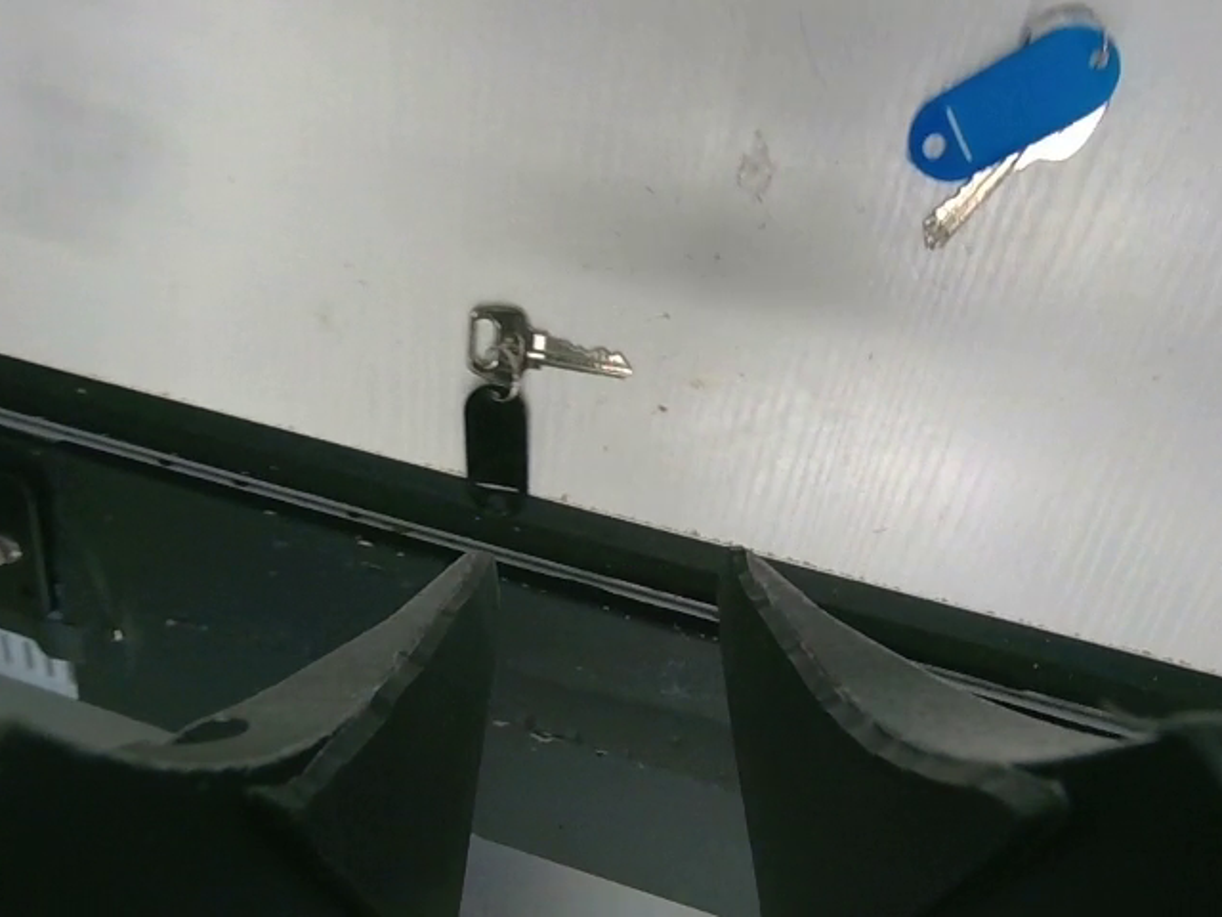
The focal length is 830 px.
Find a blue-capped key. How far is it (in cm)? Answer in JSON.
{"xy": [1049, 85], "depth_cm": 19.6}
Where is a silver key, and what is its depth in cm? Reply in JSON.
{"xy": [1054, 148], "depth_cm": 20.6}
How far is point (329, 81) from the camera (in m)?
0.243
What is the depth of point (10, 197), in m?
0.283
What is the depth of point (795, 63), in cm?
21.3
